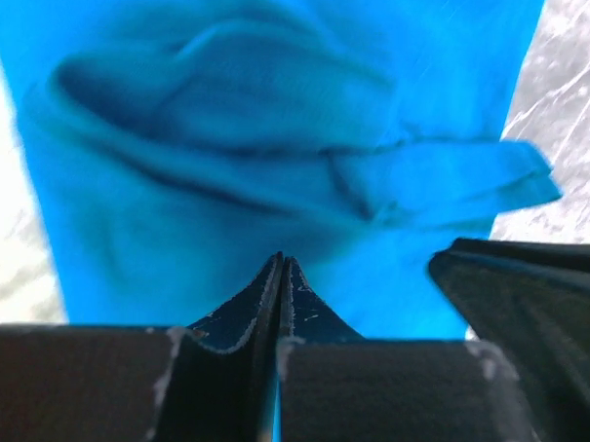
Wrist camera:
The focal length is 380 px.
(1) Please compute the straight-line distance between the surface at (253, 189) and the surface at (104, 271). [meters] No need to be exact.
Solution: about 0.06 m
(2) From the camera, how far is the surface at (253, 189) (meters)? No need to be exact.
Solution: about 0.14 m
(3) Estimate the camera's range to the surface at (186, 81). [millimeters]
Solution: about 118 mm
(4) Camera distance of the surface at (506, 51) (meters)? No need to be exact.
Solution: about 0.18 m
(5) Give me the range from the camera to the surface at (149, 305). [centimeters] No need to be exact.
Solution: about 15 cm
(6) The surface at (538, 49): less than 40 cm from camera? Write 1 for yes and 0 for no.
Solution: 1
